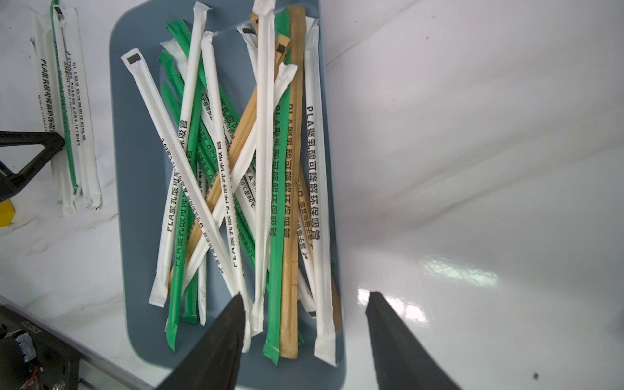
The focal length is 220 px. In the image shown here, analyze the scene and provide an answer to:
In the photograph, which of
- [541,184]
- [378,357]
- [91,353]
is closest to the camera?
[378,357]

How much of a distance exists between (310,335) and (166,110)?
204mm

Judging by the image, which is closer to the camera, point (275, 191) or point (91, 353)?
point (275, 191)

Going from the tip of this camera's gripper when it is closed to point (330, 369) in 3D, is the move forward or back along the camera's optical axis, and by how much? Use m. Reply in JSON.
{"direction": "forward", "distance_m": 0.048}

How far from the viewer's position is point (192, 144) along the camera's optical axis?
7.06 inches

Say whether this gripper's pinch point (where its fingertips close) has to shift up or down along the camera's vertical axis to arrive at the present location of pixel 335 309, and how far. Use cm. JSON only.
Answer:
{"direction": "down", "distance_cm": 2.5}

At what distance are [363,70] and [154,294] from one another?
0.814 feet

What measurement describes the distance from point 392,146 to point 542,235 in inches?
3.90

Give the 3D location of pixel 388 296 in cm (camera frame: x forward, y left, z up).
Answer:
(15.6, -6.0, -7.1)

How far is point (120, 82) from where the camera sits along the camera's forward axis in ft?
0.605

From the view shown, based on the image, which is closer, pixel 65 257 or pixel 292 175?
pixel 292 175

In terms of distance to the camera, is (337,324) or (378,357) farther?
(337,324)

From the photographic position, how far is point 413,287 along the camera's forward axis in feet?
0.496

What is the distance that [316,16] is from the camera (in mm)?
167

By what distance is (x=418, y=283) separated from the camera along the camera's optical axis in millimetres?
150

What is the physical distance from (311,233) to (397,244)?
2.40 inches

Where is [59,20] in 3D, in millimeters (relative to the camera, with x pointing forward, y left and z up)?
(277, 314, 202)

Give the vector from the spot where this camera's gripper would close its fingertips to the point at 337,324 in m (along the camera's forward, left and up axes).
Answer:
(0.052, -0.021, -0.033)

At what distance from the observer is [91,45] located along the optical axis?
0.258 meters

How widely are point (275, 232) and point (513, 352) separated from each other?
0.164 m

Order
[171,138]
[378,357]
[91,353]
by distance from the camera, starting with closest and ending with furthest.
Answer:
[378,357] → [171,138] → [91,353]

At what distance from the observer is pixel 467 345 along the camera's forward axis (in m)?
0.141

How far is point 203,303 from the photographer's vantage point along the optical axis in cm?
19.1

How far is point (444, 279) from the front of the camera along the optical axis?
0.145 metres

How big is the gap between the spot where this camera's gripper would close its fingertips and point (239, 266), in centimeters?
8.4

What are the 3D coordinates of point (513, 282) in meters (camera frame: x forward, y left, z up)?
(0.134, -0.127, -0.052)

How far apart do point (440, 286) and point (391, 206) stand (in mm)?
58
